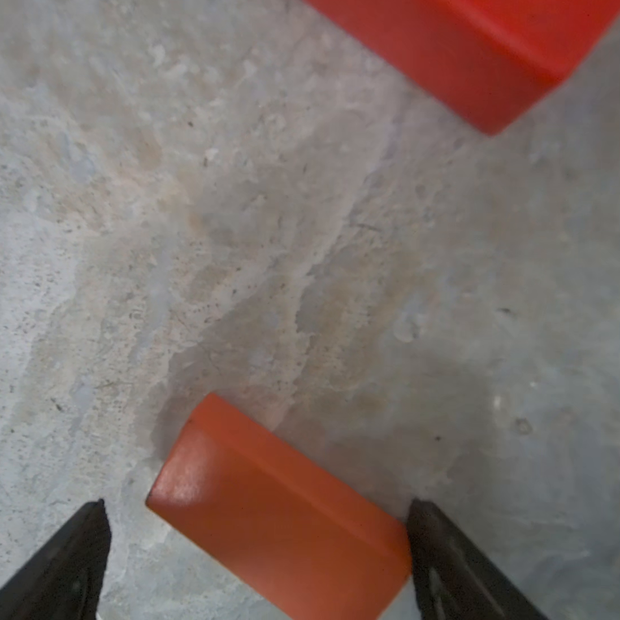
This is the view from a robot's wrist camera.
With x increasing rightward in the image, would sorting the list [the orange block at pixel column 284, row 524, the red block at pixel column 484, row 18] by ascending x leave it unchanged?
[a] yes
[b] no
a

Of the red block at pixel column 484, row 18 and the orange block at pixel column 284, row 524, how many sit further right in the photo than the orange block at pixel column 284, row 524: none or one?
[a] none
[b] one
b

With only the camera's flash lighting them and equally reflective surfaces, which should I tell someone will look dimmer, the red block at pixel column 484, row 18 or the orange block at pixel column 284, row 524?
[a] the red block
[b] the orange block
b

